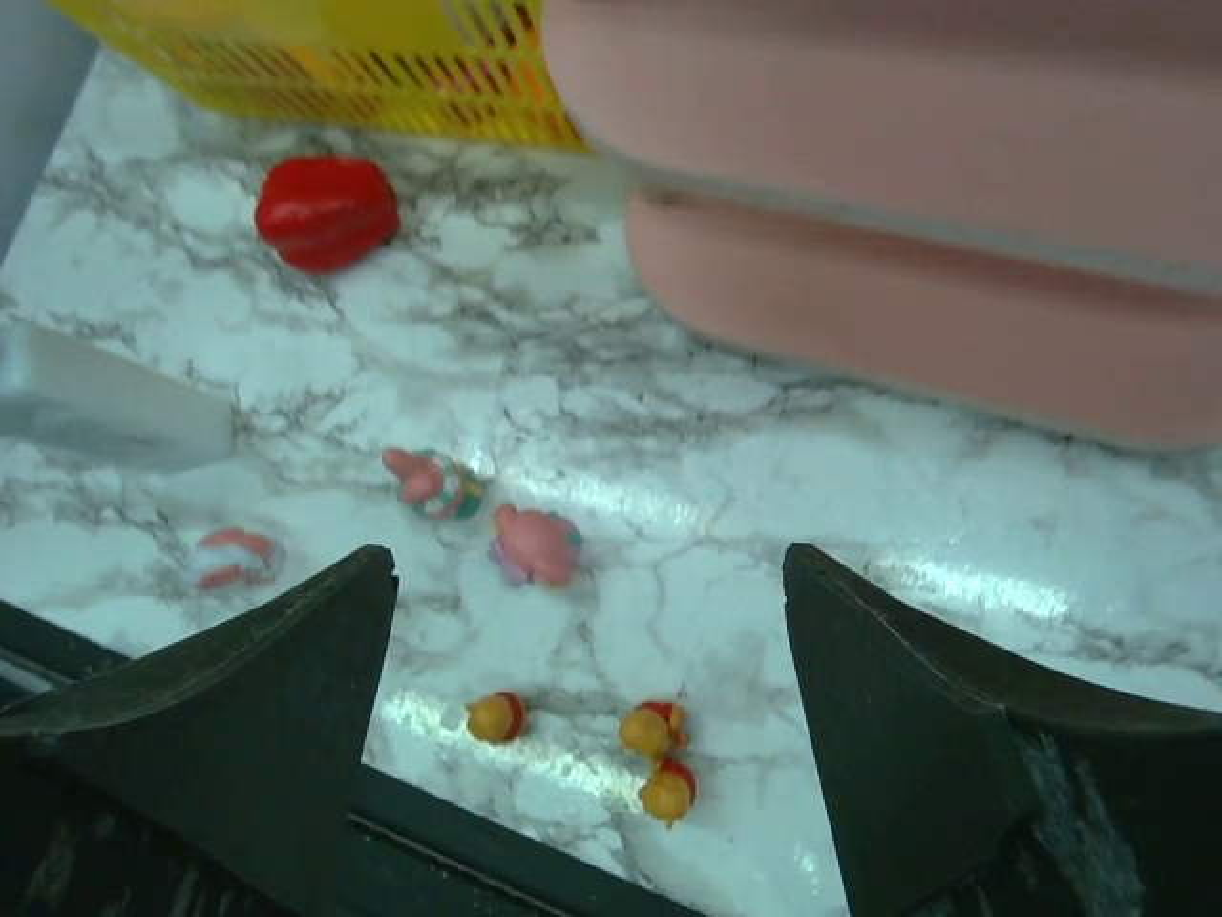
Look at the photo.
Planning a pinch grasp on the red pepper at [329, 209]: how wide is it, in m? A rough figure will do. 0.10 metres or so.
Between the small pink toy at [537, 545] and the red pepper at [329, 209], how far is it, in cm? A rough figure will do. I get 28 centimetres.
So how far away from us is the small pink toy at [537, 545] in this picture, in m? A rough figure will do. The depth is 0.42 metres.
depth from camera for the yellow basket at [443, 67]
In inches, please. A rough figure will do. 18 inches or so.
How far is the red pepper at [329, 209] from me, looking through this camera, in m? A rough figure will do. The depth is 0.51 metres.
